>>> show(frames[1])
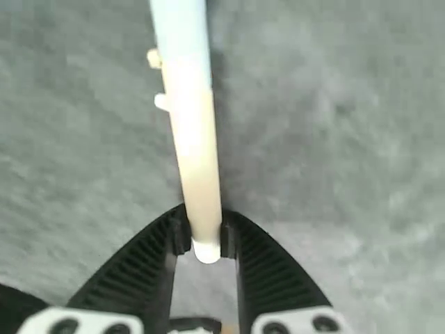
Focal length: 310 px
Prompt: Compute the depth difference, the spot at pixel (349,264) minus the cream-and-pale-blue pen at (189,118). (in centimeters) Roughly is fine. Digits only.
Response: 6

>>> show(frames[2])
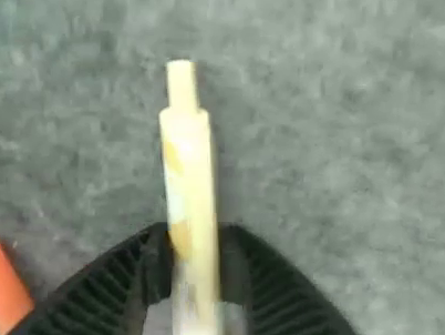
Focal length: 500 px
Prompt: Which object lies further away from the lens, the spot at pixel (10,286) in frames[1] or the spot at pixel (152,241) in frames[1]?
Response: spot at pixel (10,286) in frames[1]

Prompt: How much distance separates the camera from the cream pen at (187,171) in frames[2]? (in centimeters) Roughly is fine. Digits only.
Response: 11

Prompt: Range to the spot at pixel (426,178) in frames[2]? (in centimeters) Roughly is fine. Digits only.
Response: 11

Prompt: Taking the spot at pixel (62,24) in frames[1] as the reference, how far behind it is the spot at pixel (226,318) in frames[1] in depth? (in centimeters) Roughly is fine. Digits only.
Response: 9

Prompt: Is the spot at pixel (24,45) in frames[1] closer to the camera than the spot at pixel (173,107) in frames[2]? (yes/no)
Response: Yes

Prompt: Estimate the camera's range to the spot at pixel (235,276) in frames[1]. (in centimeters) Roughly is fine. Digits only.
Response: 15

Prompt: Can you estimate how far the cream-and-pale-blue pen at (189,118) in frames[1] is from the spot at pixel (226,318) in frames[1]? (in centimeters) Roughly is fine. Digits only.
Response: 13

